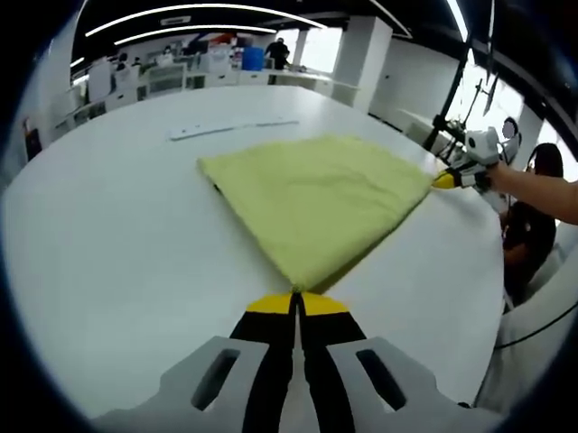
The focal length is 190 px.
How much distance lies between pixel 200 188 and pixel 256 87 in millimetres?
821

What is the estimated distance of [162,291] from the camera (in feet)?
0.38

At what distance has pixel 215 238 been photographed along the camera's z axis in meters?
0.16

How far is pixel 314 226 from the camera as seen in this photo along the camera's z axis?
17.9 cm

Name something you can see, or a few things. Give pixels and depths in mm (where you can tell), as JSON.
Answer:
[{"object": "yellow-green garment", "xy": [316, 194], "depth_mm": 219}, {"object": "thin pale strip", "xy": [230, 128], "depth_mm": 350}, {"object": "white table", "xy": [117, 253]}]

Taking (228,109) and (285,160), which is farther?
(228,109)

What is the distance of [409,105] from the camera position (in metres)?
3.38

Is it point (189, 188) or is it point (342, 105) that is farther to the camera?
point (342, 105)

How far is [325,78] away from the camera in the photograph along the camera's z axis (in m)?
2.58

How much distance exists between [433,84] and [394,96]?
112.1 centimetres

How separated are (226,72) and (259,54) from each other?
21.59 inches

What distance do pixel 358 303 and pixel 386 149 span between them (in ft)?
1.36

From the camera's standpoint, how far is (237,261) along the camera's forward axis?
0.502 feet

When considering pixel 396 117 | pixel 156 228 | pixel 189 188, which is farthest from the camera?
pixel 396 117

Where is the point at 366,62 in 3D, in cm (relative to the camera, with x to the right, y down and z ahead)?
(140.4, -302.4, 279.1)

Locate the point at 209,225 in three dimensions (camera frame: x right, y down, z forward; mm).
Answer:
(-84, 13, 173)

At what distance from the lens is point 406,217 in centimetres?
23.4

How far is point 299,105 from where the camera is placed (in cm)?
58.6
